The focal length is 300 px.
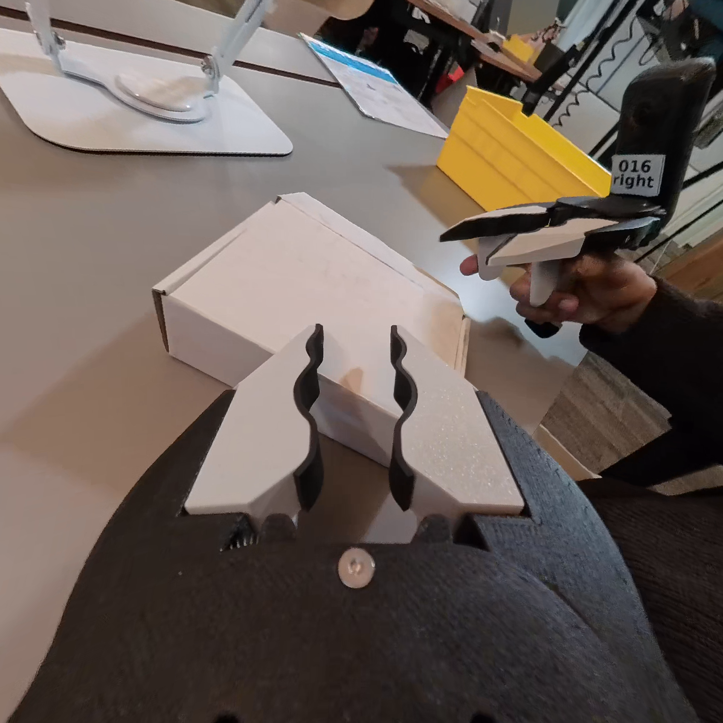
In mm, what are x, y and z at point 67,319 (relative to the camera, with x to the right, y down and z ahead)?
(-158, -23, 162)

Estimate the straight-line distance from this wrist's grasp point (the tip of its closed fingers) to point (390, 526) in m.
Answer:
0.110

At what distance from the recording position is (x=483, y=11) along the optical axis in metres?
3.058

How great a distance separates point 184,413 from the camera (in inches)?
6.31

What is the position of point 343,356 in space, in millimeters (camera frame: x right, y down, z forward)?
(-9, -3, 153)

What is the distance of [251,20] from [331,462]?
0.386 metres

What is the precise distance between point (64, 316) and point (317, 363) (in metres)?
0.149

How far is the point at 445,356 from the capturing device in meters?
0.186

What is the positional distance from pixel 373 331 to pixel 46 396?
6.30 inches

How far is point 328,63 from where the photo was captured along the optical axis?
568 millimetres

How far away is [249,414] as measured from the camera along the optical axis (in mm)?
86

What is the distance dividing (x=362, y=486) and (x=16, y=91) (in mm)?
384

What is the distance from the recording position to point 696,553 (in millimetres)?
207

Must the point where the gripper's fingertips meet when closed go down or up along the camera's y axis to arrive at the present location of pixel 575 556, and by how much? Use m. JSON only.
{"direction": "down", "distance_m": 0.050}

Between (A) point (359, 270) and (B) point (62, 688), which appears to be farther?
(A) point (359, 270)

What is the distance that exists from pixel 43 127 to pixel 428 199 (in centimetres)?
39.1

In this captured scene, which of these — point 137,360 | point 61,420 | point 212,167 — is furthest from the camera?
point 212,167

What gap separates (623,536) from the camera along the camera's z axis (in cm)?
23.4

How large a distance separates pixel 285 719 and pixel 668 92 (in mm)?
346

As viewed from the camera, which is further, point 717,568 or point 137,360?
point 717,568

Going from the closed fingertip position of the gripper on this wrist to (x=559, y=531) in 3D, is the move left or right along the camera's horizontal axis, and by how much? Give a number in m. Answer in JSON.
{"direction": "right", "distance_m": 0.039}

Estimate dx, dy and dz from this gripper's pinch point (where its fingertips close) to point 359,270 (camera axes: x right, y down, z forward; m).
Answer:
(-0.001, -0.044, 0.043)

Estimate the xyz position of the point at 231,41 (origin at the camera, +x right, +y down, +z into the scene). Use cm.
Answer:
(-12.8, -31.3, 29.7)

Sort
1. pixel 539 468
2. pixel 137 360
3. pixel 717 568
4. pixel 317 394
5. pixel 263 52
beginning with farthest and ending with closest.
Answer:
pixel 263 52 > pixel 717 568 > pixel 137 360 > pixel 317 394 > pixel 539 468

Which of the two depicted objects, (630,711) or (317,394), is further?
(317,394)

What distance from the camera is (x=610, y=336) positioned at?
0.321 metres

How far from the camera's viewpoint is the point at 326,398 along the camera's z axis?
0.153m
